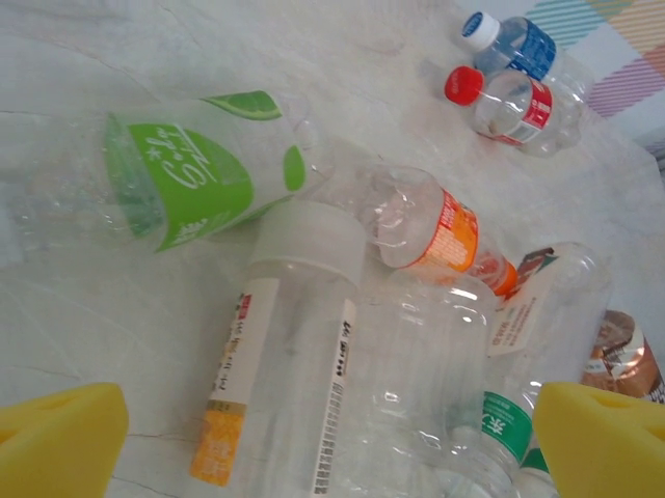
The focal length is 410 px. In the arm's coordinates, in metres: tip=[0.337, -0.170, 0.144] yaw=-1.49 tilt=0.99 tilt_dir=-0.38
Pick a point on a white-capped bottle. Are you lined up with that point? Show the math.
White-capped bottle: at (266, 446)
Where the gripper would land if it went straight down: (178, 412)
Gap right in the picture ≈ 0.023 m
Gap up in the picture ≈ -0.013 m
Picture right, in the arm's axes = (cos(yaw), sin(yaw)) = (cos(-1.49), sin(-1.49)) = (0.081, -0.997)
Picture up, in the arm's axes = (-sin(yaw), cos(yaw)) = (0.997, 0.081)
Move = gap right * picture right + gap up * picture up = 0.023 * (0.081, -0.997) + (-0.013) * (0.997, 0.081) = (-0.011, -0.024) m
Goal = tip + move = (0.337, -0.170) + (-0.011, -0.024) = (0.326, -0.194) m
Length of the move = sqrt((-0.011)^2 + (-0.024)^2) = 0.026 m
Lined up (within 0.02 m)? 0.026 >= 0.02, so no
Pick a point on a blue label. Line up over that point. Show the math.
Blue label: at (536, 56)
Where the gripper would land if it went straight down: (178, 412)
Gap right in the picture ≈ 0.279 m
Gap up in the picture ≈ 0.321 m
Picture right, in the arm's axes = (cos(yaw), sin(yaw)) = (cos(-1.49), sin(-1.49)) = (0.081, -0.997)
Picture up, in the arm's axes = (-sin(yaw), cos(yaw)) = (0.997, 0.081)
Move = gap right * picture right + gap up * picture up = 0.279 * (0.081, -0.997) + 0.321 * (0.997, 0.081) = (0.343, -0.252) m
Goal = tip + move = (0.337, -0.170) + (0.343, -0.252) = (0.680, -0.422) m
Length of the move = sqrt(0.343^2 + (-0.252)^2) = 0.426 m
Lined up to begin with (within 0.02 m)? 0.426 >= 0.02, so no
